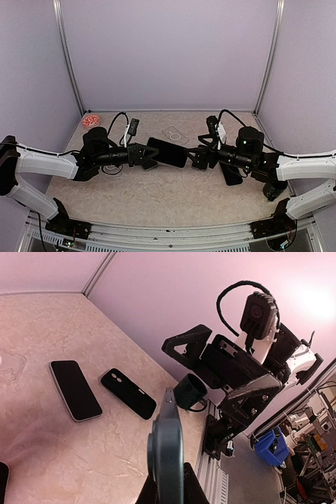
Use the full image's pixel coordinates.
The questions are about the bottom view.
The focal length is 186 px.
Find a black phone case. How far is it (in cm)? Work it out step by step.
Position in the image: (128, 393)
Opposite edges: (105, 373), (153, 412)
Size in the image = √((153 − 105)² + (412 − 373)²) = 62 px
Actual size ≈ 15.5 cm
Distance = focal length × actual size ÷ size in the image = 186 × 15.5 ÷ 62 = 46.5 cm
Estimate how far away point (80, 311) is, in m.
0.570
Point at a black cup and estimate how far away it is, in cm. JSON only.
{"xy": [190, 393], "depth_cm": 54.9}
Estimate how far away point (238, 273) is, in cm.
57.7
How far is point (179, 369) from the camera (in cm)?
76.2
